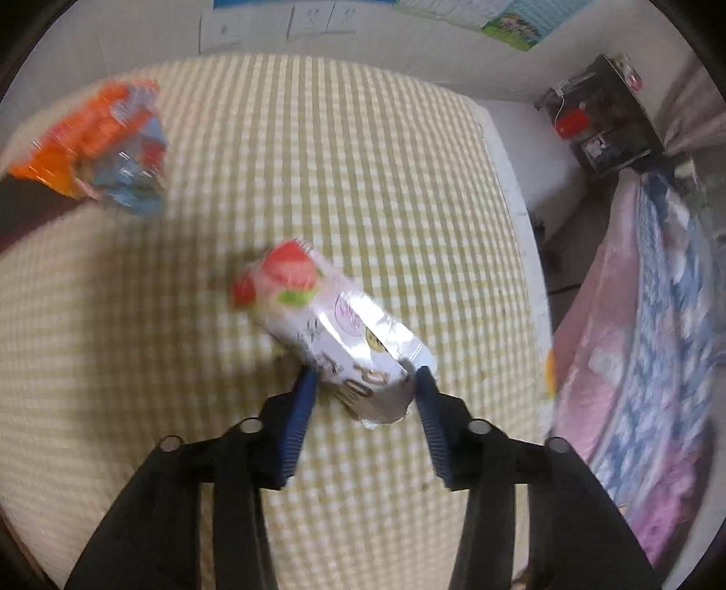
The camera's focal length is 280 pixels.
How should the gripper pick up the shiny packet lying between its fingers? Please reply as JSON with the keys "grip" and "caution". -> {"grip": "close both fingers gently on its opposite sides", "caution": "avoid squeezing hard, as the wrapping could crumple or tear"}
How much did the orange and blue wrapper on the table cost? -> Can't tell from the photo.
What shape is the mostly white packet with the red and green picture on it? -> It is roughly rectangular and longer than it is wide.
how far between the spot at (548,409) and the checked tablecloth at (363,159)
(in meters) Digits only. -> 0.264
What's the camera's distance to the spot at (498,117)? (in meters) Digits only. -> 1.011
